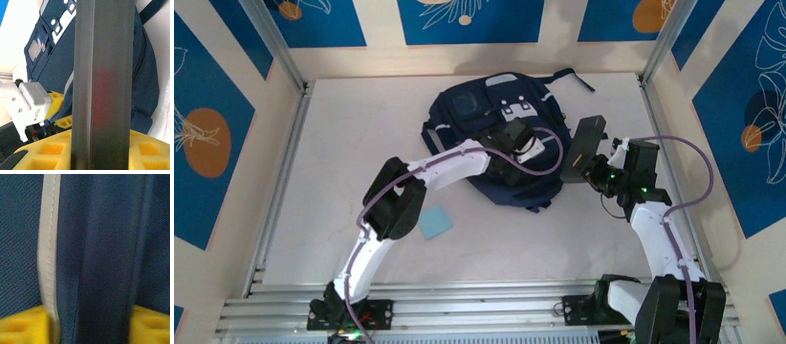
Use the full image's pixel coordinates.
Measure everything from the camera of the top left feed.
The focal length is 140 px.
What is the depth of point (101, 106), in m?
0.060
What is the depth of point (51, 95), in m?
0.231
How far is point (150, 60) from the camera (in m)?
0.191
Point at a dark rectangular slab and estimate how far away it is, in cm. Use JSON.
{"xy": [102, 70], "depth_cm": 6.1}
